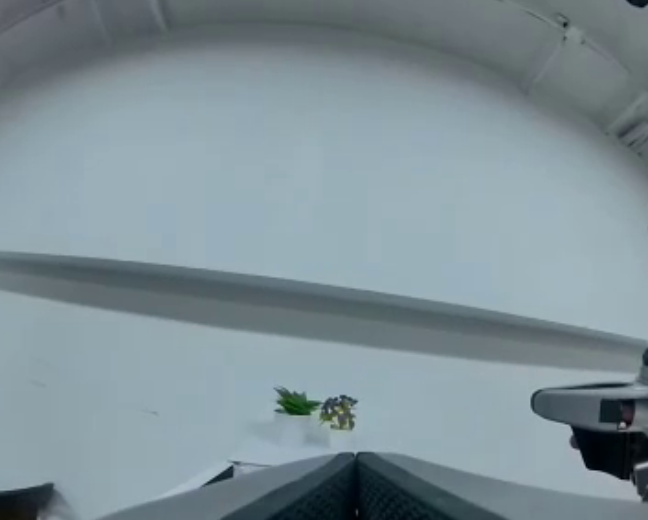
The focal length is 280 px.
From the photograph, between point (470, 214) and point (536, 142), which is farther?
point (536, 142)

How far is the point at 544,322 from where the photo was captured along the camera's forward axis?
33.61 inches

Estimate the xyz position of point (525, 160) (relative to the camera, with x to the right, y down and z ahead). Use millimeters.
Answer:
(950, -526, 1148)

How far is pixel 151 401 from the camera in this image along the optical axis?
839mm

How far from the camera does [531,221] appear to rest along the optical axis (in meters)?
1.002

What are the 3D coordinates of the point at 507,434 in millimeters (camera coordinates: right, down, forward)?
(733, 673, 814)

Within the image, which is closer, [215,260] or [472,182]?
[215,260]

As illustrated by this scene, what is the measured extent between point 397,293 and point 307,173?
53.5 centimetres

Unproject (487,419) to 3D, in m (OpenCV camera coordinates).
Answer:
(0.633, 0.601, 0.839)

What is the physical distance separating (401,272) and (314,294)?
0.310 m

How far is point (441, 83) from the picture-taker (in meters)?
1.314

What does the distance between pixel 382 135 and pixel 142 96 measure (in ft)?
3.824

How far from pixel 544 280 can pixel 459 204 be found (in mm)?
451

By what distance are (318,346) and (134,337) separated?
2.302 feet

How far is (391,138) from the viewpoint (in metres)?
1.113

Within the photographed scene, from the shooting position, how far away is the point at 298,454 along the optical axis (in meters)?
0.599

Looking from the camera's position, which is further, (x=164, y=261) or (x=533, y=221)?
(x=533, y=221)

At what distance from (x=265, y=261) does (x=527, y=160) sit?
4.243ft

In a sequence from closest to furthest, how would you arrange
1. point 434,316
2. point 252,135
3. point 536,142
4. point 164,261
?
point 164,261
point 434,316
point 252,135
point 536,142

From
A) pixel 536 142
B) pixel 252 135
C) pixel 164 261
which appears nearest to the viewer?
pixel 164 261

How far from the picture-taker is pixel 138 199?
38.32 inches

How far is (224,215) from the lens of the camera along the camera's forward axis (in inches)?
37.10

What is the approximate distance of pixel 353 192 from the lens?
99.3 cm
